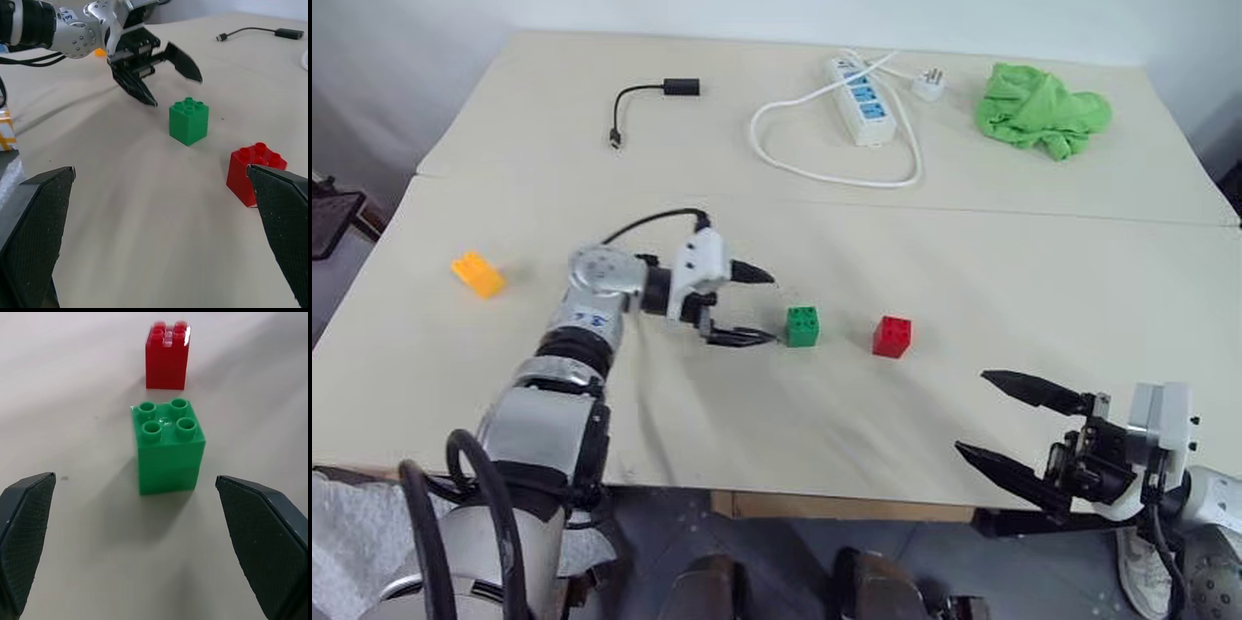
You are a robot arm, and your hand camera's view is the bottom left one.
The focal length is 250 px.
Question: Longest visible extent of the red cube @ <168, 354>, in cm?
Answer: 5.1 centimetres.

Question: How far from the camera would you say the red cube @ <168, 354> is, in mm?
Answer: 185 millimetres.

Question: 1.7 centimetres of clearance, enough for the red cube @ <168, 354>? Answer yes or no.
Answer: No.

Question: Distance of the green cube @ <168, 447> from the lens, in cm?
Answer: 11.8 centimetres.

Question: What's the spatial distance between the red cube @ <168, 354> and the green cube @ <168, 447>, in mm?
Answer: 100 millimetres.

